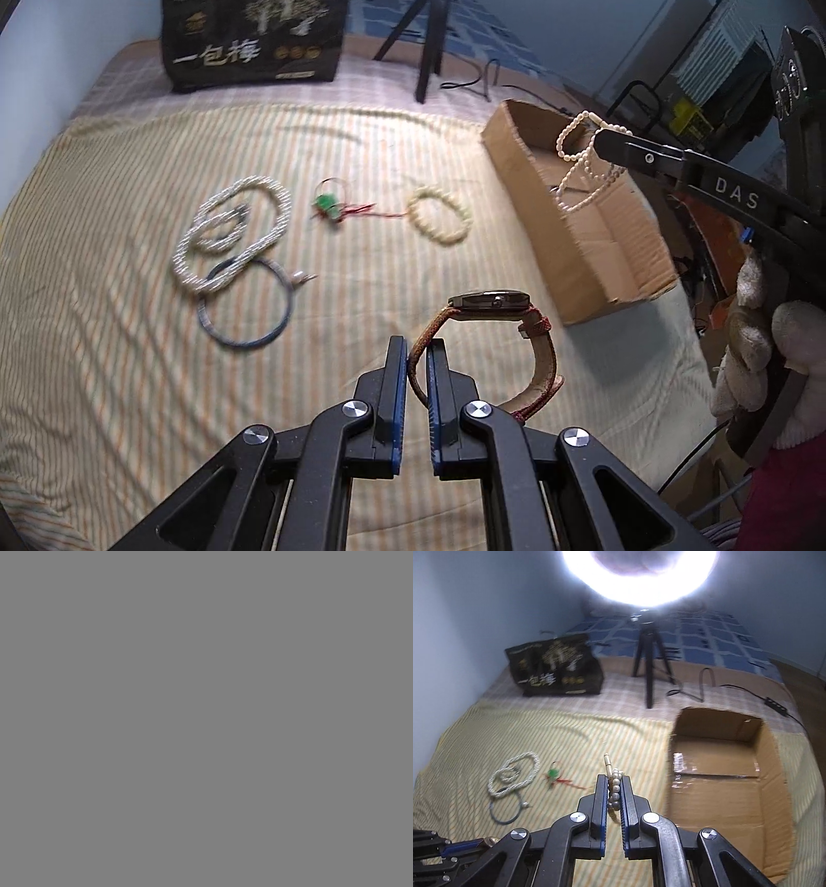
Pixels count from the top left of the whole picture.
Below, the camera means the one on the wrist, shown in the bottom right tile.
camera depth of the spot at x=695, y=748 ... 0.30 m
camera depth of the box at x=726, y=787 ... 0.25 m
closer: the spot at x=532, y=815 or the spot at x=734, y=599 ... the spot at x=532, y=815
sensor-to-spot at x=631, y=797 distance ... 0.10 m
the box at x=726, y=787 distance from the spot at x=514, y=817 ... 0.34 m
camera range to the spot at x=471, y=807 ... 0.25 m
